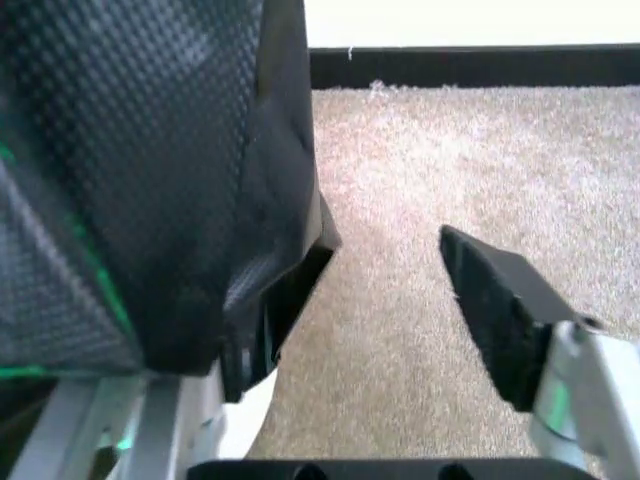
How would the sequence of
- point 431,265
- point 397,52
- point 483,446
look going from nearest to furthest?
point 483,446 < point 431,265 < point 397,52

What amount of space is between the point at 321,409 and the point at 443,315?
0.512 ft

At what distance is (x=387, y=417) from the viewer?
315 mm

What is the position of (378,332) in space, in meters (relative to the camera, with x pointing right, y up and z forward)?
(0.066, -0.074, 0.355)

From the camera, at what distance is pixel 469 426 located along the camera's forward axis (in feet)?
1.01

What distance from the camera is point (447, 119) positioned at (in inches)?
19.34

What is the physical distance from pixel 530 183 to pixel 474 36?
0.606 ft

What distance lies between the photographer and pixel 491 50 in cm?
48.7

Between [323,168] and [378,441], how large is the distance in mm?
273

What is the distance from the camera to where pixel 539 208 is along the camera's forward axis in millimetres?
418

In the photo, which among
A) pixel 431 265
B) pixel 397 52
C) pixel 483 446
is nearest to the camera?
pixel 483 446

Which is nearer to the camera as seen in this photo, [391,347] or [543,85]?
[391,347]

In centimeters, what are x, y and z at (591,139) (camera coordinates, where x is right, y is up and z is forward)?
(39.9, 11.2, 46.7)

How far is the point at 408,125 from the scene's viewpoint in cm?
48.8

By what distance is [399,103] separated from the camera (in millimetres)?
507

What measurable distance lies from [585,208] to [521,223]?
90 mm

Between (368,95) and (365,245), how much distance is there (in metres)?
0.21

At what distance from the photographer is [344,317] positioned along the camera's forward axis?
364 millimetres

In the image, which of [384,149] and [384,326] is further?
[384,149]

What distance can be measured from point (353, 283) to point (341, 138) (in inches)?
7.16

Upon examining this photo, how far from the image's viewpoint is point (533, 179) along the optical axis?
1.439 ft

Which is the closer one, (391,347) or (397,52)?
(391,347)

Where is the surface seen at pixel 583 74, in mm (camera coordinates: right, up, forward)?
(420, 198, 507)
